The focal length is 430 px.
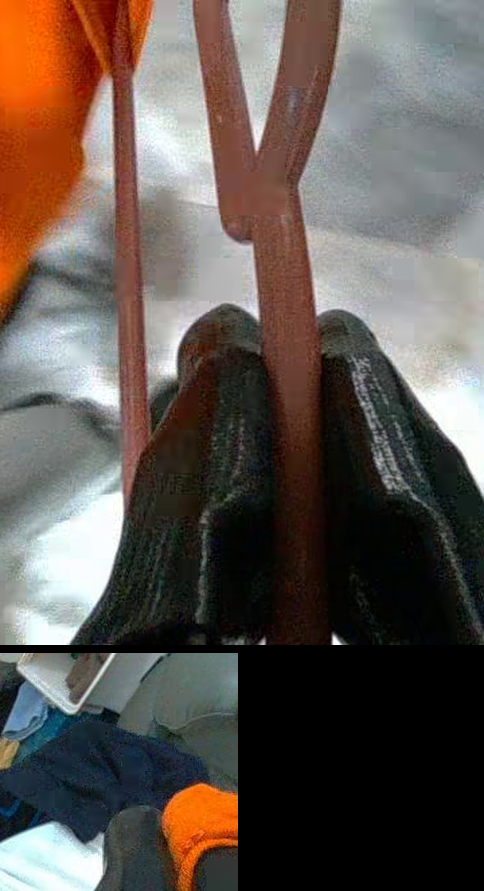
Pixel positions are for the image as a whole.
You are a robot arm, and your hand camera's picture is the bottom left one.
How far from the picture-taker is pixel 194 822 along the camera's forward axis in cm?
7.4

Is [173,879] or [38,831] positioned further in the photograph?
[38,831]

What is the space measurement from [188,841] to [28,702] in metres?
1.262

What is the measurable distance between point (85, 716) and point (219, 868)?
116.9 centimetres

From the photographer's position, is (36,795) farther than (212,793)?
Yes

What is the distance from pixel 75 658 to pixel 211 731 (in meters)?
0.572

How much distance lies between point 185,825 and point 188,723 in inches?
32.61

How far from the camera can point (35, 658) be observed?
3.958 ft

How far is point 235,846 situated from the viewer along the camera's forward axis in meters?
0.071

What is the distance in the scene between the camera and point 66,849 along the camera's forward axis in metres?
0.753

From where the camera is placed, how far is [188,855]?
0.231 ft

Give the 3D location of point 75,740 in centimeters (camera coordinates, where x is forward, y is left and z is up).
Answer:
(80.1, 8.0, 5.6)

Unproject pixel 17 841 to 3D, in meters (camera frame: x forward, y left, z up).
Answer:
(0.740, 0.175, -0.122)

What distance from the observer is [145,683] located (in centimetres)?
111.8

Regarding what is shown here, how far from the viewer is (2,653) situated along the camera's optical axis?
1163 millimetres

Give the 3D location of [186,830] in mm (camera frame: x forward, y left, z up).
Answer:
(73, -12, -10)

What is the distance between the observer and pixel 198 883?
6.5 centimetres

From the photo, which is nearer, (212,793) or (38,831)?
(212,793)

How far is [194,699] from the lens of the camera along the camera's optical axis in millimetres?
863

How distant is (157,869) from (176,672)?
0.927m
